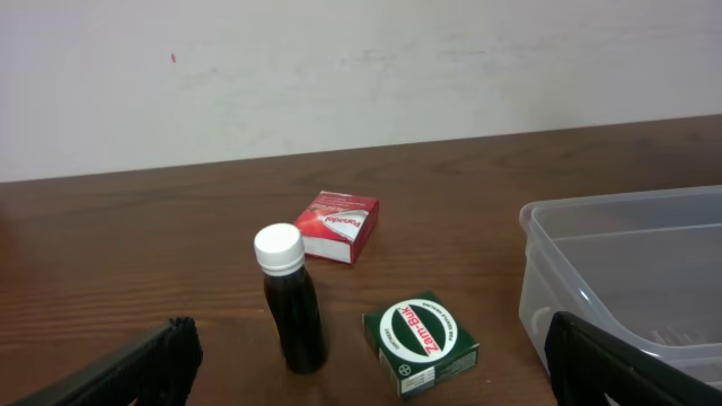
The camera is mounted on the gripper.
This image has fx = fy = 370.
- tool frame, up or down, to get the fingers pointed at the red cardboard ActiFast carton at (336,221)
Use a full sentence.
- In the gripper's own frame, pointing straight at the red cardboard ActiFast carton at (336,221) requires the gripper to move down.
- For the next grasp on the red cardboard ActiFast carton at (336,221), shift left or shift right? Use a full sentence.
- The red cardboard ActiFast carton at (336,221) is positioned to the gripper's left.
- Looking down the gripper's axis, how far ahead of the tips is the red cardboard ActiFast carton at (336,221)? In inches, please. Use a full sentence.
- Along the gripper's pointing direction, the red cardboard ActiFast carton at (336,221) lies ahead of the fingertips by 10.2 inches.
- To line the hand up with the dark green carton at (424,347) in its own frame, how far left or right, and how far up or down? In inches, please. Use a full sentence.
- To center the dark green carton at (424,347) on the tool axis, the gripper moves 1.6 inches to the right and 5.0 inches down.
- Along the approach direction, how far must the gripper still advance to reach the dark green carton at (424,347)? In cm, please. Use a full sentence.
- The axial distance from the jaws to the dark green carton at (424,347) is 11.1 centimeters.
